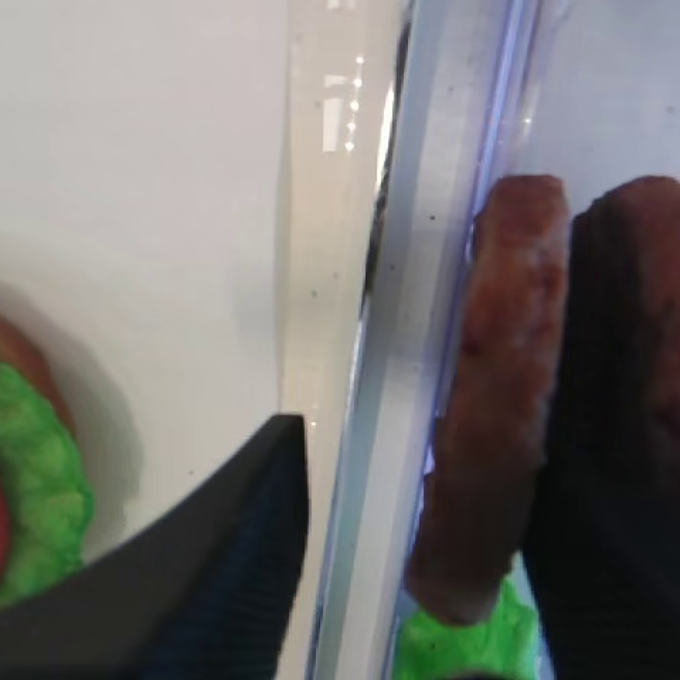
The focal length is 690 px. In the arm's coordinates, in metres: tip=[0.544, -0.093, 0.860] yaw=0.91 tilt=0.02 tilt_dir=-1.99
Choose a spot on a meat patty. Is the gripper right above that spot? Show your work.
Meat patty: at (489, 439)
Going straight down, the gripper lands at: (413, 459)
Gap right in the picture ≈ 0.011 m
Gap up in the picture ≈ 0.015 m
Picture right, in the arm's axes = (cos(yaw), sin(yaw)) = (cos(0.91), sin(0.91)) = (0.614, 0.790)
Picture up, in the arm's axes = (-sin(yaw), cos(yaw)) = (-0.790, 0.614)
Move = gap right × picture right + gap up × picture up = 0.011 × (0.614, 0.790) + 0.015 × (-0.790, 0.614) = (-0.005, 0.018) m
Target = tip + move = (0.544, -0.093) + (-0.005, 0.018) = (0.539, -0.075) m
Distance to move = √((-0.005)² + 0.018²) = 0.019 m
Lined up (within 0.02 m)? 0.019 < 0.02, so yes
